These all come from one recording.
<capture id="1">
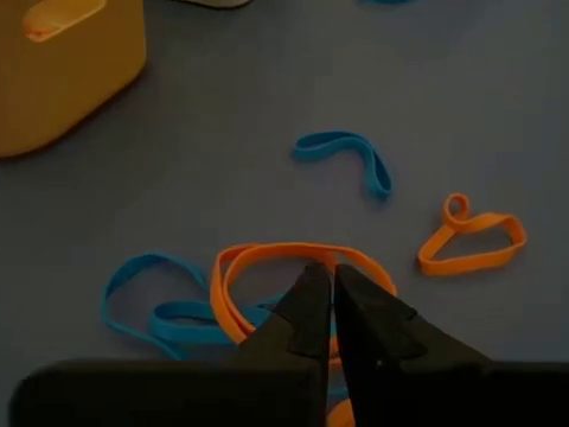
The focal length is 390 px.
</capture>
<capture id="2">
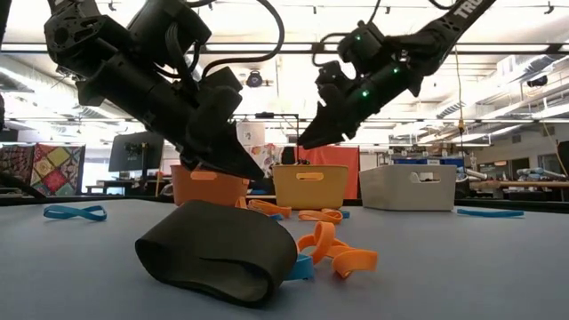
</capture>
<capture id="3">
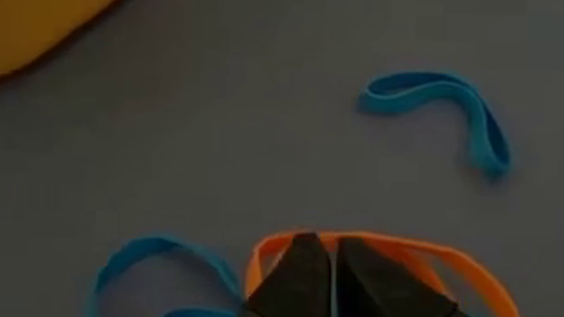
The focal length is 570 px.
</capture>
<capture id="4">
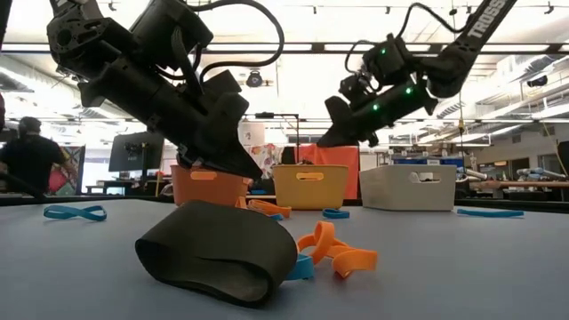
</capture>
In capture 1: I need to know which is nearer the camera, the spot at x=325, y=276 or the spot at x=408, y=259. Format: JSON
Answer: {"estimate": "spot at x=325, y=276"}
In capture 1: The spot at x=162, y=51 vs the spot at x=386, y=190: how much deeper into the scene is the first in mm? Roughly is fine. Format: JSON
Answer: {"estimate_mm": 78}
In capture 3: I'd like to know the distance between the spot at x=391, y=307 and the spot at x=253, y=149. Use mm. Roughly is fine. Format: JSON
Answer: {"estimate_mm": 126}
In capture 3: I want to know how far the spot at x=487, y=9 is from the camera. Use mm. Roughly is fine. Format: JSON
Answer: {"estimate_mm": 251}
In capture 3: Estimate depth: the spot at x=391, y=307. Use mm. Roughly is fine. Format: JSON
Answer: {"estimate_mm": 75}
